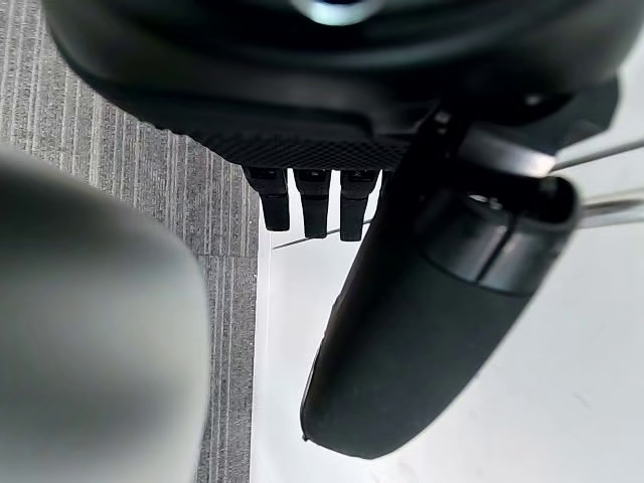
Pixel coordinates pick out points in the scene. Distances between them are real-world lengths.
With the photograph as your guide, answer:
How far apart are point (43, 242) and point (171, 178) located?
1.667 ft

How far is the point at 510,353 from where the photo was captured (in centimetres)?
14.5

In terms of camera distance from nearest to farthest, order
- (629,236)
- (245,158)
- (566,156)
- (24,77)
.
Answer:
(245,158), (629,236), (566,156), (24,77)

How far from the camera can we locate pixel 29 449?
0.264ft

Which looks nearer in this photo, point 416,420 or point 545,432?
point 416,420

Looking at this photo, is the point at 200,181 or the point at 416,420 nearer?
the point at 416,420

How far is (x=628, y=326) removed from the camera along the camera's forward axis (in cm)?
10.7

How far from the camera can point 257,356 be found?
59.6 cm

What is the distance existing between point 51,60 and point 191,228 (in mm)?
366

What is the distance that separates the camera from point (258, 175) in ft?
0.38

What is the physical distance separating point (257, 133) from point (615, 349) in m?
0.14

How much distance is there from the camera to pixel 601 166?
117 millimetres

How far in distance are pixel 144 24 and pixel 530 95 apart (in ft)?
0.18

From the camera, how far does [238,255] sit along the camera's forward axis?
24.56 inches

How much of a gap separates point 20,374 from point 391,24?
12.3 centimetres

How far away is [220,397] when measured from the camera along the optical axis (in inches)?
23.54

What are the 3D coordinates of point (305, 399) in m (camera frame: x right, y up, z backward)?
(-0.007, -0.036, -0.074)

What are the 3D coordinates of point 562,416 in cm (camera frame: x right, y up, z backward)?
(9.5, -6.7, -12.4)

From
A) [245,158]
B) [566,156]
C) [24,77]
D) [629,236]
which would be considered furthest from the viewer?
[24,77]

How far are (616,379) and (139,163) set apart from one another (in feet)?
2.26

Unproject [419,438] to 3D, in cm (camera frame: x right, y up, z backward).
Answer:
(5.5, -11.9, -19.6)

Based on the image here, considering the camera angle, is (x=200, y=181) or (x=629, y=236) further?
(x=200, y=181)

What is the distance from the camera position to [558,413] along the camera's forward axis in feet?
0.41
